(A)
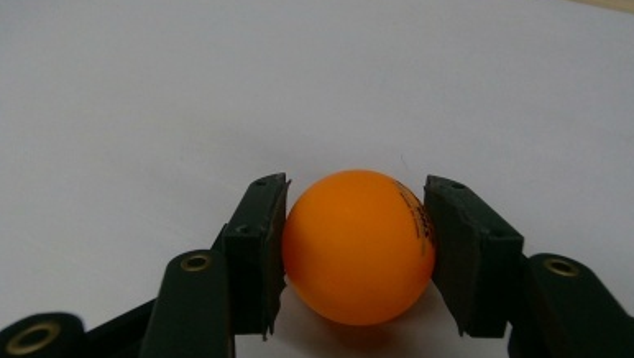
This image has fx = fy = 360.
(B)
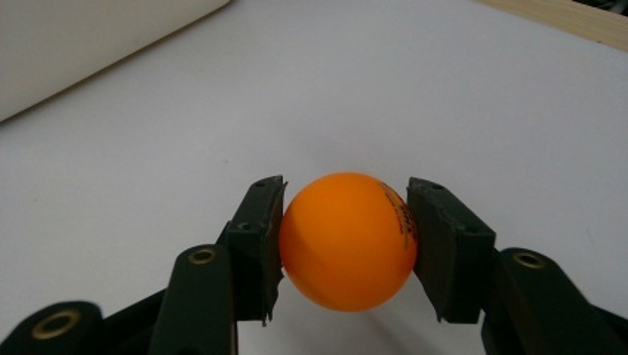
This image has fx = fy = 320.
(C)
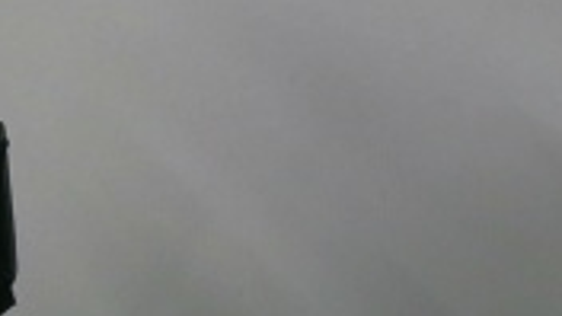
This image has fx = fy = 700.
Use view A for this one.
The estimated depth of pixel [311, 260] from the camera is 0.075m.
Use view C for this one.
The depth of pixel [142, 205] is 0.155m.
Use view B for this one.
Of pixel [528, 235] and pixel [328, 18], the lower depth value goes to pixel [528, 235].
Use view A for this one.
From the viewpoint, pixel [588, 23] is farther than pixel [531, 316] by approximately 0.121m.
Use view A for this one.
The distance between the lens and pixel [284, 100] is 0.154m.
